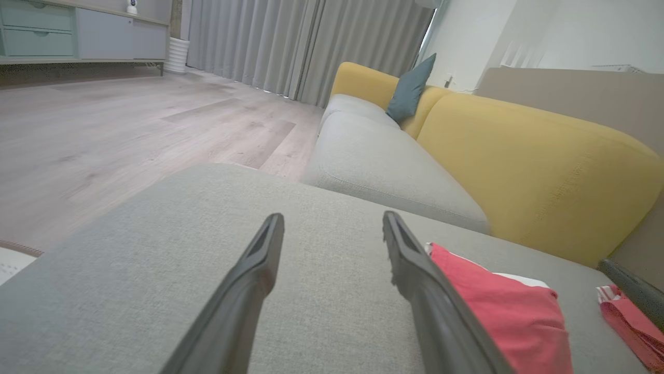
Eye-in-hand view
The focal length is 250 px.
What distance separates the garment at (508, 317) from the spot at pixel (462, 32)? 265 centimeters
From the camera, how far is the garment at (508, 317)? 23 centimeters
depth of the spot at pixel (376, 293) 29 centimeters
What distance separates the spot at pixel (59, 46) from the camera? 147 centimeters
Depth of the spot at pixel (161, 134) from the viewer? 135 centimeters
